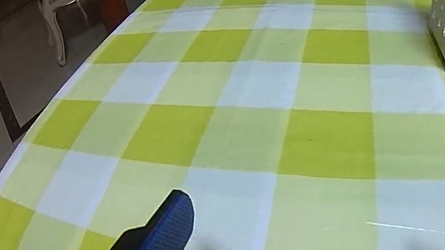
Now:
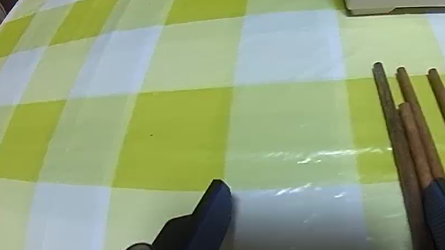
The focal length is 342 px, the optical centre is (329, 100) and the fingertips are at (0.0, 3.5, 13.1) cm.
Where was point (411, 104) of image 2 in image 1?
out of view
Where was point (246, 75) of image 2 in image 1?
[380, 106]
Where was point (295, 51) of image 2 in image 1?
[413, 93]
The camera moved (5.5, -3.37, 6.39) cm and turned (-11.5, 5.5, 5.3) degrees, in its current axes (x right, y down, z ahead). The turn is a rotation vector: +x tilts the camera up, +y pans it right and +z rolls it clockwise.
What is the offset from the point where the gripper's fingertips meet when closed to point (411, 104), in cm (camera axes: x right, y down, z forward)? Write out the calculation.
Same point in image 1: out of view, so can't triangulate
Depth by eye ≈ 16.0 cm
Right of the camera = (x - centre x) * depth / focal length = (411 - 329) * 16.0 / 342 = 3.8 cm
Down from the camera = (y - centre y) * depth / focal length = (104 - 100) * 16.0 / 342 = 0.2 cm
Offset = (right, down, depth) - fingertips = (3.8, 0.2, 16.0) - (0.0, 3.5, 13.1) = (3.8, -3.3, 2.9) cm
Between the fingers? no
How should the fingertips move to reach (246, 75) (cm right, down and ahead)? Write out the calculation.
Same point in image 1: (380, 106)
Lens distortion: small
With the camera's turn undone = (380, 106) rotated by (11.5, -5.5, -5.3) degrees = (344, 34)
Parallax in x = 344 - 246 = 98 px
Pixels from centre = 344 - 329 = 15 px
Depth = (focal length * move right - pixels from centre * move ahead) / parallax = (342 * 5.5 - 15 * 6.39) / 98 = (1881 - 95.85) / 98 = 1785.15 / 98 = 18.2 cm
Right of the camera = (x - centre x) * depth / focal length = (246 - 329) * 18.2 / 342 = -4.4 cm
Down from the camera = (y - centre y) * depth / focal length = (75 - 100) * 18.2 / 342 = -1.3 cm
Offset = (right, down, depth) - fingertips = (-4.4, -1.3, 18.2) - (0.0, 3.5, 13.1) = (-4.4, -4.8, 5.1) cm
Between the fingers? no
